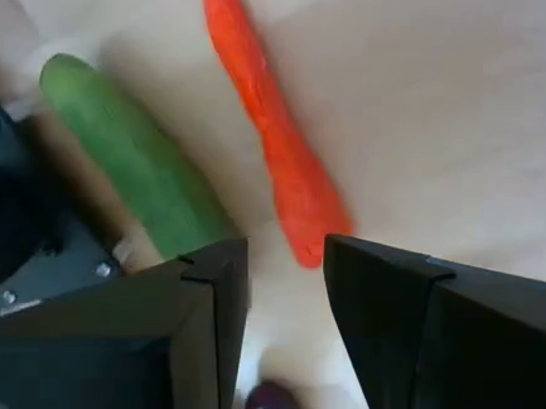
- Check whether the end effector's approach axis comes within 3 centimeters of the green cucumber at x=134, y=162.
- nope
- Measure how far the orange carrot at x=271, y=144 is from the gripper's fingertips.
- 9.4 centimeters
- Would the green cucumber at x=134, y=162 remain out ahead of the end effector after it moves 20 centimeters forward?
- nope
